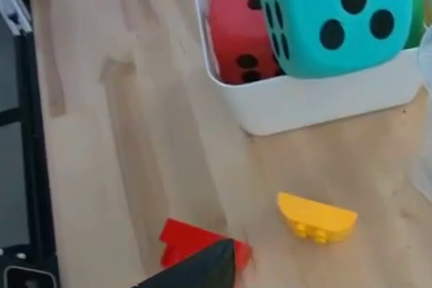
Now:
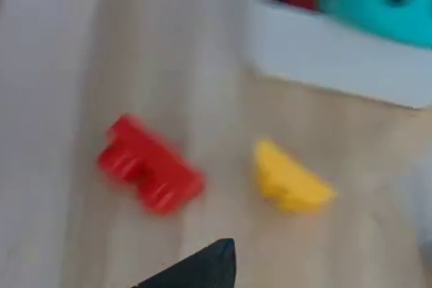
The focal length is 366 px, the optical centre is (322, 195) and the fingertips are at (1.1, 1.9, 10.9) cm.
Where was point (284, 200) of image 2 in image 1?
[317, 236]
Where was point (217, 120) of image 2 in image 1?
[240, 191]
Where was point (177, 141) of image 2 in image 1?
[216, 224]
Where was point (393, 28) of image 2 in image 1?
[343, 63]
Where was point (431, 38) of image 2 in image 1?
[381, 54]
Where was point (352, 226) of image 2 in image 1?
[386, 233]
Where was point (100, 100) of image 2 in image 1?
[145, 212]
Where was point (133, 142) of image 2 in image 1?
[181, 241]
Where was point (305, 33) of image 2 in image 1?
[277, 94]
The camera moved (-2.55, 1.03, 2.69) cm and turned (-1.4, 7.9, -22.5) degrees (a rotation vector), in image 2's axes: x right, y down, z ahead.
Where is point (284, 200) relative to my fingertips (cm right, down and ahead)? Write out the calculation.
Match in image 1: (317, 236)
Lens distortion: small
With the camera's turn undone = (317, 236) rotated by (1.4, -7.9, 22.5) degrees = (254, 213)
Shift in x = 254 - 284 = -30 px
Pixels from centre = 254 - 322 = -68 px
Depth = (focal length * move right - pixels from centre * move ahead) / shift = (366 * (-2.55) - (-68) * 2.69) / (-30) = (-933.3 - (-182.92)) / (-30) = -750.38 / (-30) = 25.0 cm
Right of the camera = (x - centre x) * depth / focal length = (284 - 322) * 25.0 / 366 = -2.6 cm
Down from the camera = (y - centre y) * depth / focal length = (200 - 195) * 25.0 / 366 = 0.3 cm
Offset = (right, down, depth) - fingertips = (-2.6, 0.3, 25.0) - (1.1, 1.9, 10.9) = (-3.7, -1.6, 14.1) cm
Between the fingers? no
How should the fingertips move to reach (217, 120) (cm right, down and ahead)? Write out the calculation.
Match in image 1: (240, 191)
Lens distortion: small
With the camera's turn undone = (240, 191) rotated by (1.4, -7.9, 22.5) degrees = (196, 139)
Shift in x = 196 - 217 = -21 px
Pixels from centre = 196 - 322 = -126 px
Depth = (focal length * move right - pixels from centre * move ahead) / shift = (366 * (-2.55) - (-126) * 2.69) / (-21) = (-933.3 - (-338.94)) / (-21) = -594.36 / (-21) = 28.3 cm
Right of the camera = (x - centre x) * depth / focal length = (217 - 322) * 28.3 / 366 = -8.1 cm
Down from the camera = (y - centre y) * depth / focal length = (120 - 195) * 28.3 / 366 = -5.8 cm
Offset = (right, down, depth) - fingertips = (-8.1, -5.8, 28.3) - (1.1, 1.9, 10.9) = (-9.2, -7.7, 17.4) cm
Between the fingers? no
